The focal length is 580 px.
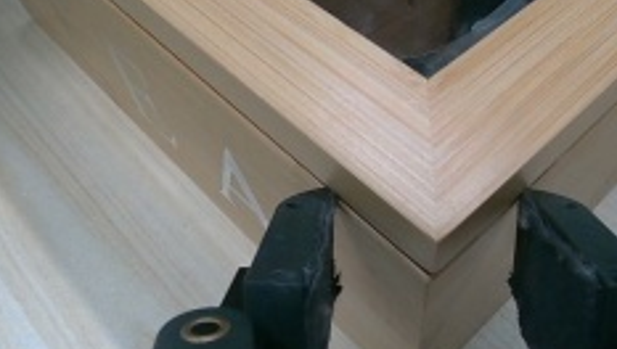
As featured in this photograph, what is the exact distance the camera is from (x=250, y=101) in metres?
0.097

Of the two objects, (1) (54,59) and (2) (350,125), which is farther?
(1) (54,59)

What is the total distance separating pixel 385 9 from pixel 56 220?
128 millimetres

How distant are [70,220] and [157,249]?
3.4 cm

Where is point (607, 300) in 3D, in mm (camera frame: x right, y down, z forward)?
(35, 15, 64)

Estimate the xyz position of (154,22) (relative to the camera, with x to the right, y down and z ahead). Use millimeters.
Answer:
(-27, -28, 109)

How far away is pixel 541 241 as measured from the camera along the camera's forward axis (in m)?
0.079

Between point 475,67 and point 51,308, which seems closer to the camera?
point 475,67

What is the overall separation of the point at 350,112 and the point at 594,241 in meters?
0.039

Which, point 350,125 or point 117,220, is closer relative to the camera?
point 350,125

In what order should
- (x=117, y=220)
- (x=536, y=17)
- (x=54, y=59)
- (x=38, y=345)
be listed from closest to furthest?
1. (x=536, y=17)
2. (x=38, y=345)
3. (x=117, y=220)
4. (x=54, y=59)

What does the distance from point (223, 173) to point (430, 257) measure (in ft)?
0.312

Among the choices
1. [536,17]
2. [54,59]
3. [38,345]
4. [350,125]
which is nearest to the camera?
[350,125]

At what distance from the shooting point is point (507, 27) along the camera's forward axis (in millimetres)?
109

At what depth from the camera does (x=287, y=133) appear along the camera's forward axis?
0.093 m

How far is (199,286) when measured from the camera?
18.1 centimetres

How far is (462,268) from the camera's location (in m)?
0.091

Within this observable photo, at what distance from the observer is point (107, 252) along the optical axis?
192 mm

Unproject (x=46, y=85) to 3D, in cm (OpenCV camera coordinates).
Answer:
(-10.3, -3.5, 24.2)

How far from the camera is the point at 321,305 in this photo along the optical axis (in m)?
0.074

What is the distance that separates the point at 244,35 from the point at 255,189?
0.050 m

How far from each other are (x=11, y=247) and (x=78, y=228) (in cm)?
2.1

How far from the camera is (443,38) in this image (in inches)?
8.08
